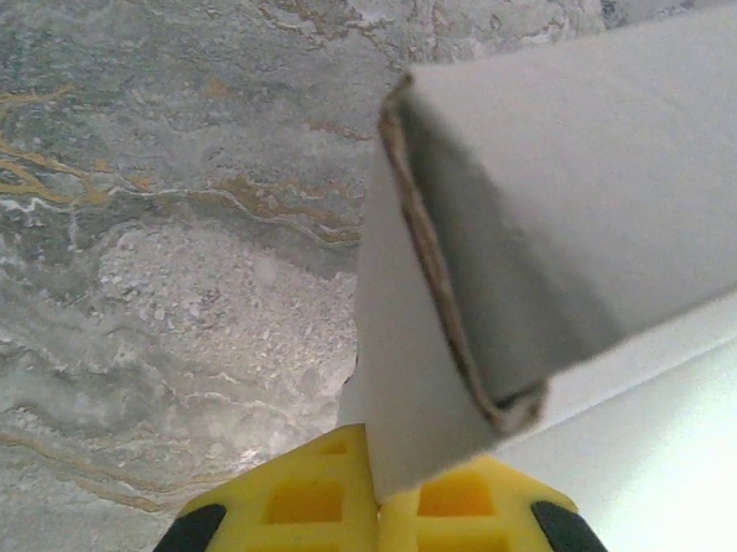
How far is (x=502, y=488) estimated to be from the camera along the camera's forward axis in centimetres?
6.6

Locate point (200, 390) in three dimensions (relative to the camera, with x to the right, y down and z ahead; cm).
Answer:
(-6.3, 4.3, 18.2)

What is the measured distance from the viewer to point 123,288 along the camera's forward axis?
6.39 inches

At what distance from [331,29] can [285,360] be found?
0.156 m

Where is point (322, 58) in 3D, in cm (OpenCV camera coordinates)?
(-2.1, -10.1, 22.4)

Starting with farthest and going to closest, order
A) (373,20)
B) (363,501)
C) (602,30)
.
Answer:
(602,30)
(373,20)
(363,501)

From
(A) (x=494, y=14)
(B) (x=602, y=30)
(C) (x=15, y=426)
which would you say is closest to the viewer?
(C) (x=15, y=426)

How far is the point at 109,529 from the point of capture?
160 millimetres

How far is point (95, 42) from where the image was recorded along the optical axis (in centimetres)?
15.6

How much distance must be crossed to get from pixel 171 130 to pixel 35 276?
0.220 feet

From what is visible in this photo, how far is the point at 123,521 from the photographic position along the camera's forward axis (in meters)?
0.162

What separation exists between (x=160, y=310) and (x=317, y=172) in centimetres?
9.3

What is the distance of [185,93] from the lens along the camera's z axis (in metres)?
0.177

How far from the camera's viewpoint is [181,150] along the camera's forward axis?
17.7 cm

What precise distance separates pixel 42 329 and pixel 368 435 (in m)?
0.118

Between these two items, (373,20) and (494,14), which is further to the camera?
(494,14)

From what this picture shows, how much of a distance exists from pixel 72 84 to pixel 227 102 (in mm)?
55

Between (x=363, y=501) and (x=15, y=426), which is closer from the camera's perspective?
(x=363, y=501)

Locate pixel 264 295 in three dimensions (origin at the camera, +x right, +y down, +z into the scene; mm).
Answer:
(-43, 8, 203)

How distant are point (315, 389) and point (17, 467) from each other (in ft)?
0.370

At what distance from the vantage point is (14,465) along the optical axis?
0.462ft

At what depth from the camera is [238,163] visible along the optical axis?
0.634ft
